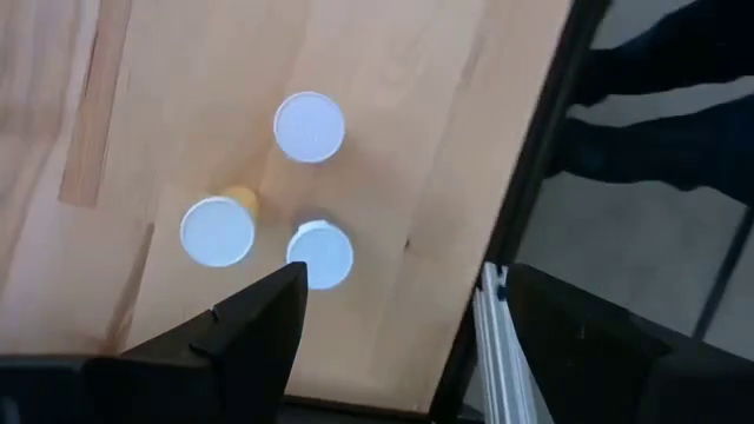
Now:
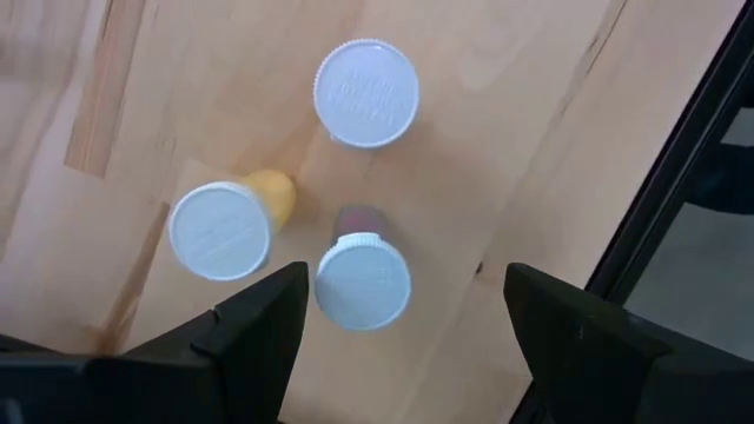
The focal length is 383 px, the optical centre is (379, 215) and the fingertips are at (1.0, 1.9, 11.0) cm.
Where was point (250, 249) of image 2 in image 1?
[240, 242]
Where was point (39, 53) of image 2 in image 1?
[29, 112]
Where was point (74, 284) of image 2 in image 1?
[75, 300]
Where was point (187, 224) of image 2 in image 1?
[195, 229]
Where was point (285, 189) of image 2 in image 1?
[251, 199]
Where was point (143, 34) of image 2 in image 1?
[120, 91]
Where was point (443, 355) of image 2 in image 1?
[388, 315]
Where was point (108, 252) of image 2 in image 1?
[104, 270]
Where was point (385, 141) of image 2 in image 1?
[326, 157]
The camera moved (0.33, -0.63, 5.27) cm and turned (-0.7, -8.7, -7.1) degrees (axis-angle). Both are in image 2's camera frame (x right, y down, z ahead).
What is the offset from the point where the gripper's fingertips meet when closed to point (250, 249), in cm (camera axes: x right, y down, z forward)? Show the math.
In image 1: (240, 242)
Lens distortion: small
With the camera's turn undone = (240, 242) rotated by (0.7, 8.7, 7.1) degrees = (301, 223)
Parallax in x = 301 - 250 = 51 px
Pixels from centre = 301 - 379 = -78 px
Depth = (focal length * move right - pixels from centre * move ahead) / parallax = (383 * 0.33 - (-78) * 5.27) / 51 = (126.39 - (-411.06)) / 51 = 537.45 / 51 = 10.5 cm
Right of the camera = (x - centre x) * depth / focal length = (250 - 379) * 10.5 / 383 = -3.5 cm
Down from the camera = (y - centre y) * depth / focal length = (249 - 215) * 10.5 / 383 = 0.9 cm
Offset = (right, down, depth) - fingertips = (-3.5, 0.9, 10.5) - (1.0, 1.9, 11.0) = (-4.5, -1.0, -0.5) cm
Would the fingertips close on that exact spot? maybe
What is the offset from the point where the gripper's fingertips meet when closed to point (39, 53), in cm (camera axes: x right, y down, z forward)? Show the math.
In image 1: (29, 112)
Lens distortion: small
With the camera's turn undone = (29, 112) rotated by (0.7, 8.7, 7.1) degrees = (136, 84)
Parallax in x = 136 - 39 = 97 px
Pixels from centre = 136 - 379 = -243 px
Depth = (focal length * move right - pixels from centre * move ahead) / parallax = (383 * 0.33 - (-243) * 5.27) / 97 = (126.39 - (-1280.61)) / 97 = 1407 / 97 = 14.5 cm
Right of the camera = (x - centre x) * depth / focal length = (39 - 379) * 14.5 / 383 = -12.9 cm
Down from the camera = (y - centre y) * depth / focal length = (53 - 215) * 14.5 / 383 = -6.1 cm
Offset = (right, down, depth) - fingertips = (-12.9, -6.1, 14.5) - (1.0, 1.9, 11.0) = (-13.9, -8.0, 3.5) cm
Would the fingertips close on that exact spot? no
